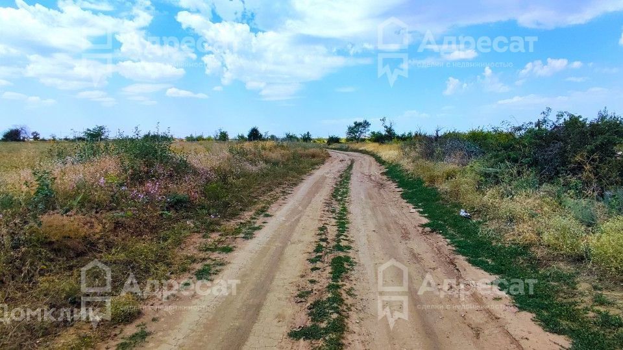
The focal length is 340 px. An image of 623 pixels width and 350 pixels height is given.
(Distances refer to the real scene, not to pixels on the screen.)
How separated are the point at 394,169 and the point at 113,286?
16.3 metres

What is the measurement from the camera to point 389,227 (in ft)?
25.4

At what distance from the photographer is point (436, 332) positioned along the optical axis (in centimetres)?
369

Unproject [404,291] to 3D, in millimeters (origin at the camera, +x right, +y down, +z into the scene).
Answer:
(1275, 1590, 4625)

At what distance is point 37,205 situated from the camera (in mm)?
5363

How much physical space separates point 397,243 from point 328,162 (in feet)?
60.4

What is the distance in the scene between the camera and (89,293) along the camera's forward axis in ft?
13.5

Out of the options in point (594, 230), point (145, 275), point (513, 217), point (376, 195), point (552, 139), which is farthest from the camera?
point (376, 195)

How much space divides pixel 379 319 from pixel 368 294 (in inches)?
22.5

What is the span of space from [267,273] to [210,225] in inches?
102

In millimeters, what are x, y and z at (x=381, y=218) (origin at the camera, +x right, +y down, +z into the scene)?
(1760, 1097, 8523)

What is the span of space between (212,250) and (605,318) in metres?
5.38

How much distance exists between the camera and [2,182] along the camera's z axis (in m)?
5.84

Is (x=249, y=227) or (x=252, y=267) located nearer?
(x=252, y=267)

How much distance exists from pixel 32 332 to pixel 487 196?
9.03 meters

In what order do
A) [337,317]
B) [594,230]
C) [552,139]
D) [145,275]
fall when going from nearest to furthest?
[337,317], [145,275], [594,230], [552,139]

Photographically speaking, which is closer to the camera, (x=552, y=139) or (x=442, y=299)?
(x=442, y=299)

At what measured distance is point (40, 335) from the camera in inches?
133

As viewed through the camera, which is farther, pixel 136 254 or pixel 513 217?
pixel 513 217

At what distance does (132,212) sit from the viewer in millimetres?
6324

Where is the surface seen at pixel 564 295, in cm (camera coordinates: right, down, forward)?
(330, 156, 439)

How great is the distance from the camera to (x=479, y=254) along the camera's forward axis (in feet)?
19.5

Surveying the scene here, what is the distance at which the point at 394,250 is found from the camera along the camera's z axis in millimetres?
6207
